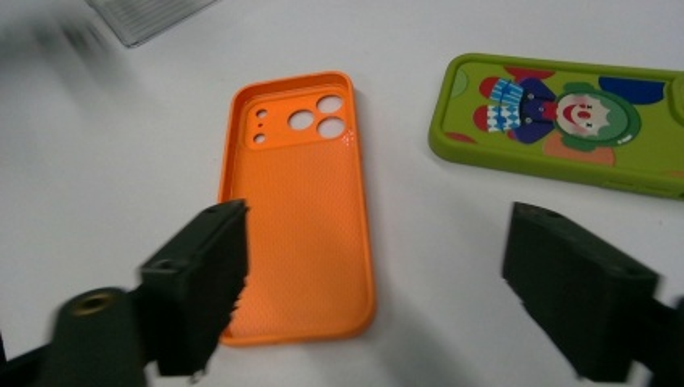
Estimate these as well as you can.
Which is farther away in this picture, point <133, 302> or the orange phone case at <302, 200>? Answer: the orange phone case at <302, 200>
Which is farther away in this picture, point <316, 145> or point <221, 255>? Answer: point <316, 145>
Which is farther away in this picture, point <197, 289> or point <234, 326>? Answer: point <234, 326>
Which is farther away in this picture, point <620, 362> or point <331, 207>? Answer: point <331, 207>
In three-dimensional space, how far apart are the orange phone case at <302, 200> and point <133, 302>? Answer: 124 mm
